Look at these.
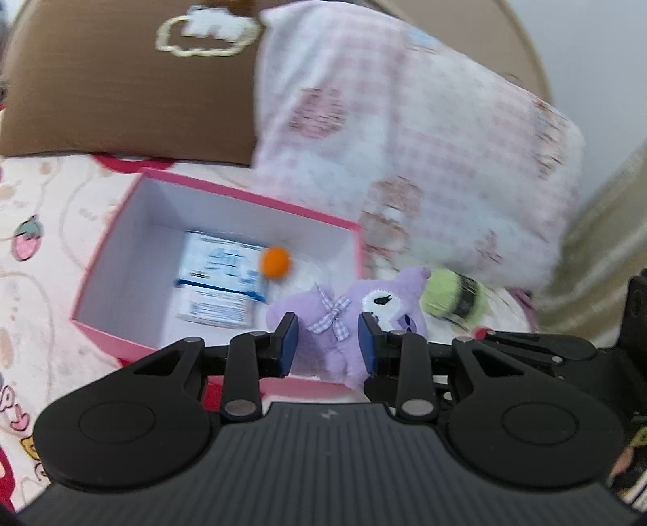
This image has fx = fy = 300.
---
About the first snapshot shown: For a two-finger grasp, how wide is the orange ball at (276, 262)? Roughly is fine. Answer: 4cm
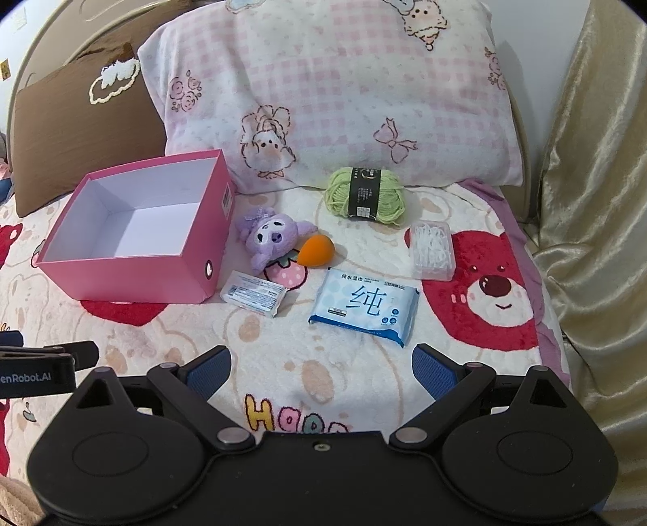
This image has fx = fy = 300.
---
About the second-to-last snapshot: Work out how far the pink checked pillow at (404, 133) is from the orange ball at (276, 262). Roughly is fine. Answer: 25cm
